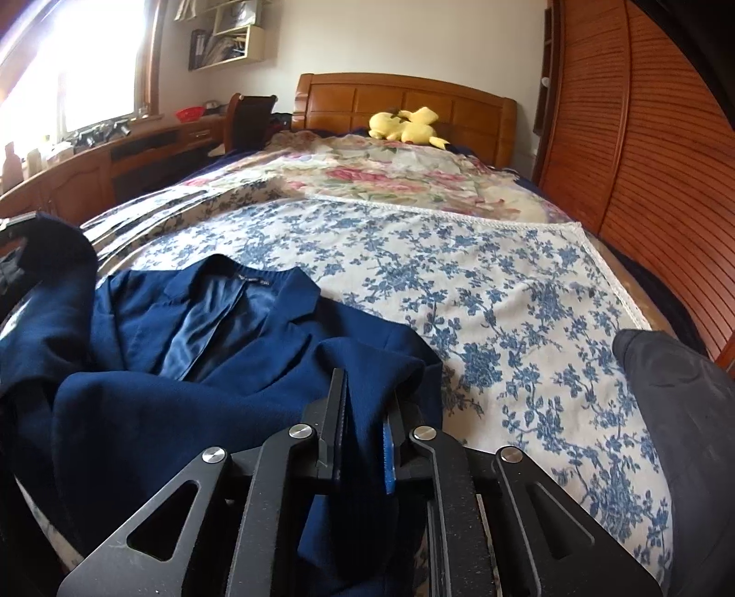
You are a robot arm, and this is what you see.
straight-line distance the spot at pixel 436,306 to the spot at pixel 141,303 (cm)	37.6
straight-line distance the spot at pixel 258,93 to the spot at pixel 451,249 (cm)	209.8
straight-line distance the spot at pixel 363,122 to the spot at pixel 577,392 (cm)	182.8
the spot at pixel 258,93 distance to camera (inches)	63.2
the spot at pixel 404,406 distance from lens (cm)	9.0
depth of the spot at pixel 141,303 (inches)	11.2
